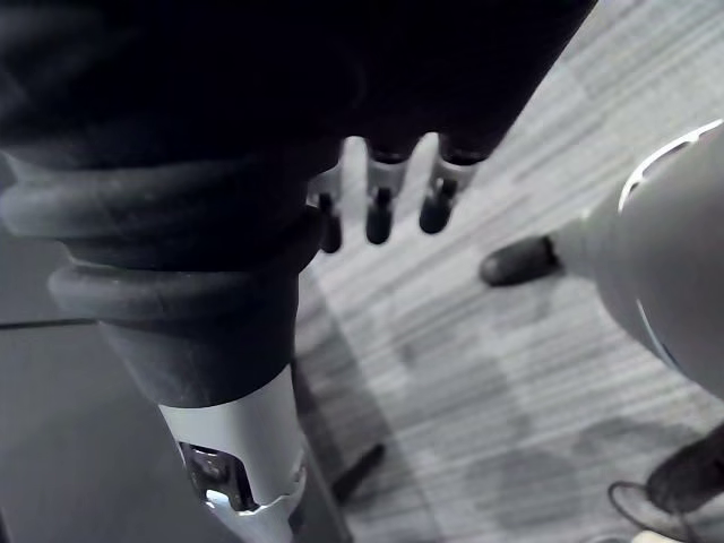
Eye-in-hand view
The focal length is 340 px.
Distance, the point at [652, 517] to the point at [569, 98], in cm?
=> approx. 61.6 centimeters
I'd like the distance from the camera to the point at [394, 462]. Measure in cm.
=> approx. 67.1 centimeters
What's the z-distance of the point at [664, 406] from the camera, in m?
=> approx. 0.472 meters
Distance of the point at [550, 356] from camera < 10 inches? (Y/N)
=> N
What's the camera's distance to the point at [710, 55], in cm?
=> approx. 42.6 centimeters
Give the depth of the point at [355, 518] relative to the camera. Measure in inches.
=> approx. 28.5 inches
